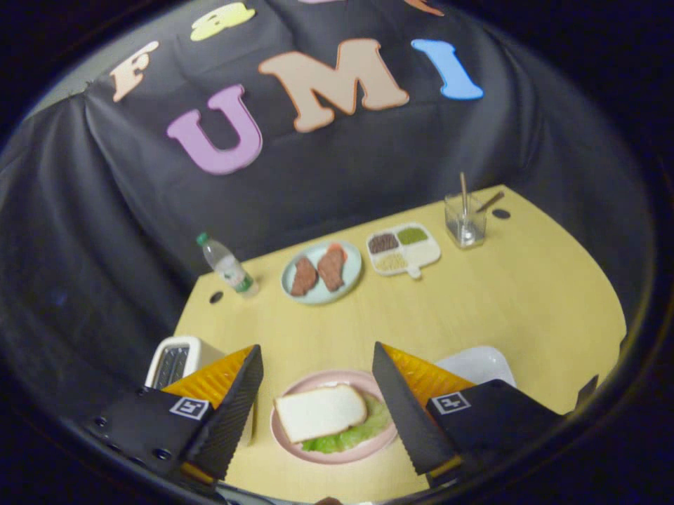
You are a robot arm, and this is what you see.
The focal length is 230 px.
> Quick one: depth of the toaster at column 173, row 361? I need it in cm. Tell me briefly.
Somewhere near 26.1 cm.
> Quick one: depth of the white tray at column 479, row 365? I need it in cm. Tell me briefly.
Somewhere near 25.6 cm.
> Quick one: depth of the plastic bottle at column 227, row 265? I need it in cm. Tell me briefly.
Somewhere near 51.3 cm.
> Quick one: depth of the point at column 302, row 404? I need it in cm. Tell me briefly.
Somewhere near 26.1 cm.
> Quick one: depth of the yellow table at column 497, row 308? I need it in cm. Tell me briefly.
Somewhere near 33.3 cm.
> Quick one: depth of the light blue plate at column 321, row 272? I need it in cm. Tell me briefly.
Somewhere near 55.2 cm.
